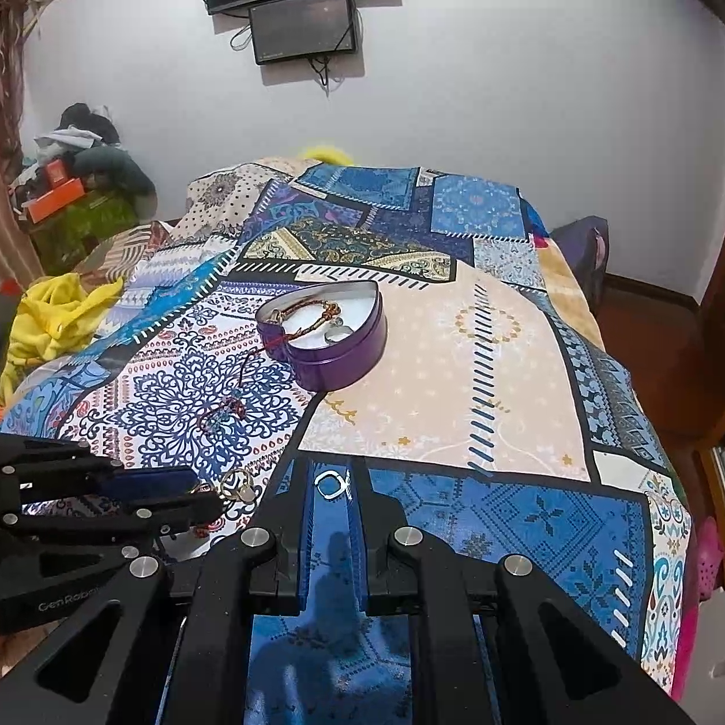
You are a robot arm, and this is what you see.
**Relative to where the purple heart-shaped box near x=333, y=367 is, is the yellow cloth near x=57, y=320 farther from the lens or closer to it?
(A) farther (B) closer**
(A)

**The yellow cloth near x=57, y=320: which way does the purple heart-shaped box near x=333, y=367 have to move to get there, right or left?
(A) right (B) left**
(B)

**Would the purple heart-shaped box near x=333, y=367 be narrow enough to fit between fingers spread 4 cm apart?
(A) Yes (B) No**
(B)

